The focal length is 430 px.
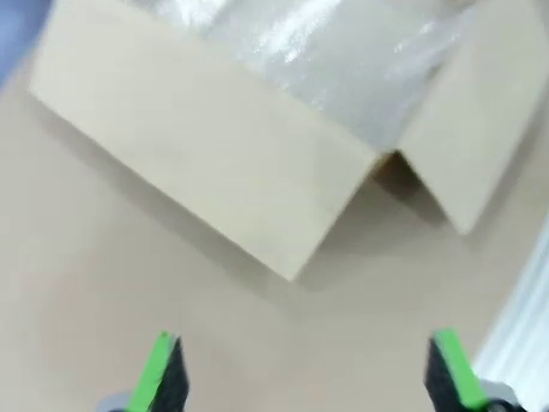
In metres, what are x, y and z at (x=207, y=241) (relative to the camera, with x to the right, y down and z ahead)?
(-0.061, 0.032, 0.395)

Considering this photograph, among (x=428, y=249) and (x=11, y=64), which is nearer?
(x=428, y=249)

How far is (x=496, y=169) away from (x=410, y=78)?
0.13 m

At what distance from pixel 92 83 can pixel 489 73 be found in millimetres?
352

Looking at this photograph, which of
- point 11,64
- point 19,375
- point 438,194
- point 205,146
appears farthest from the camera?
point 11,64

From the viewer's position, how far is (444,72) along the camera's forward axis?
0.31 metres

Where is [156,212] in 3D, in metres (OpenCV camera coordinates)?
(-0.111, 0.006, 0.400)

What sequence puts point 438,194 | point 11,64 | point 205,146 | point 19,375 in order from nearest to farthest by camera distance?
point 438,194 < point 205,146 < point 19,375 < point 11,64

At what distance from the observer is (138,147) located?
0.37 m

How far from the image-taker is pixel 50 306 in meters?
0.39

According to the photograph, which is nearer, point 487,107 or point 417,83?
point 487,107

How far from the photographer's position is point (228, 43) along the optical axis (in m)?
0.42

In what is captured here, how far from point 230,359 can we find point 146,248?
0.13 m

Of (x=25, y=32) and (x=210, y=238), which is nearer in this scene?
(x=210, y=238)

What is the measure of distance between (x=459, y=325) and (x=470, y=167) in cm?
15.1

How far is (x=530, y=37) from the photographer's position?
354mm

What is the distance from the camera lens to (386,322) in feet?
1.24

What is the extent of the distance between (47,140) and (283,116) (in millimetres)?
266

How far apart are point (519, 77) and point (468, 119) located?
3.77 inches

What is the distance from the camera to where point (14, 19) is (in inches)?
60.26

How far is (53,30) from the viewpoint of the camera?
0.37 meters

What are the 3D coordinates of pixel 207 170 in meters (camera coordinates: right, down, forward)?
(-0.054, -0.029, 0.352)

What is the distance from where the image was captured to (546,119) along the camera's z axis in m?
0.41
